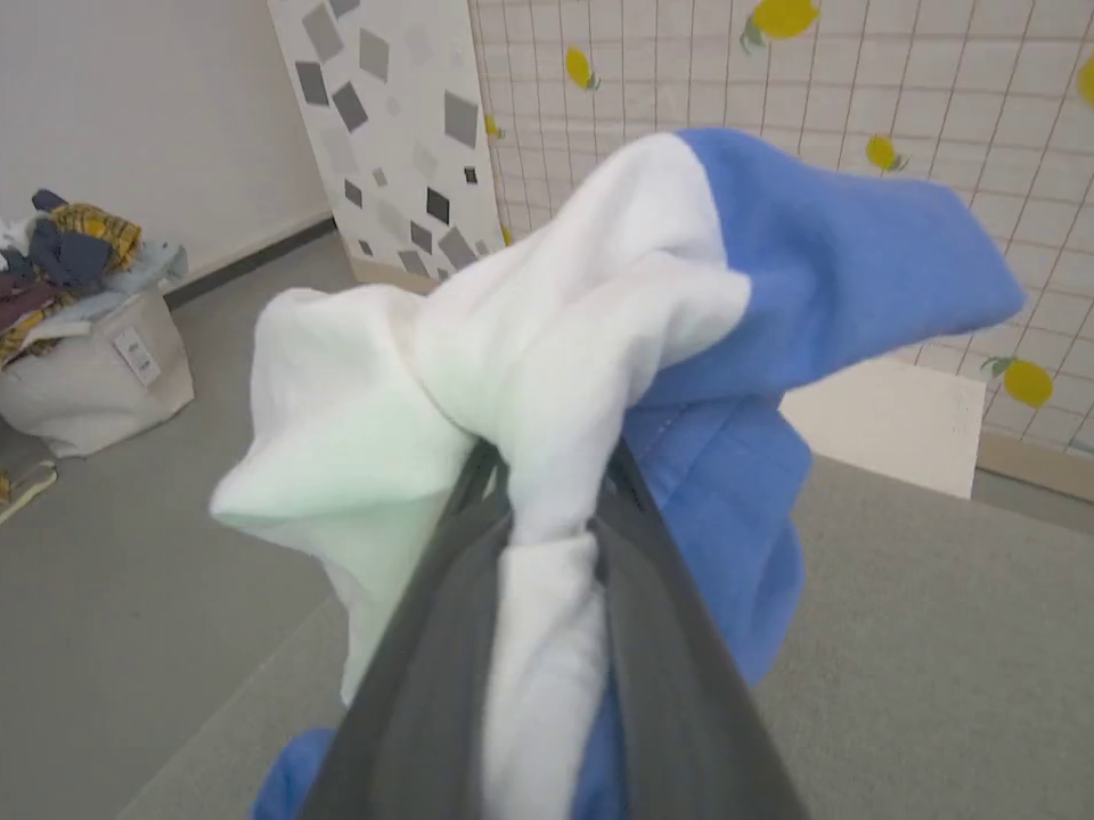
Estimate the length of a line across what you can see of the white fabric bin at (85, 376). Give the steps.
True span: about 22.2 cm
Edge pixels: (64, 338), (120, 440)
Span in pixels = sqrt((120 - 64)^2 + (440 - 338)^2) = 116 px
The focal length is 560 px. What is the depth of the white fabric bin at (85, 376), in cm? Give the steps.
Distance = focal length * true span / span in pixels = 560 * 22.2 / 116 = 107.2 cm
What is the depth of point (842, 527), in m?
0.317
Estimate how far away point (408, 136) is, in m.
1.064
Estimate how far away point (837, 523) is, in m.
0.320
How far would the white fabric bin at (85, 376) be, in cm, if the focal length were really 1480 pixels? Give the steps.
Distance = focal length * true span / span in pixels = 1480 * 22.2 / 116 = 283.2 cm
